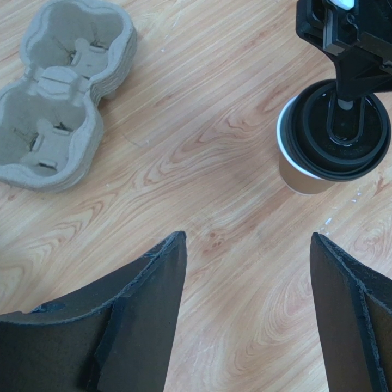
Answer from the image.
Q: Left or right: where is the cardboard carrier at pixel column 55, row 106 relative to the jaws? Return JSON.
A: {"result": "left"}
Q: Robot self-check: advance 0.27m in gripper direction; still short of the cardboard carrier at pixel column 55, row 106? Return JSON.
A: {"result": false}
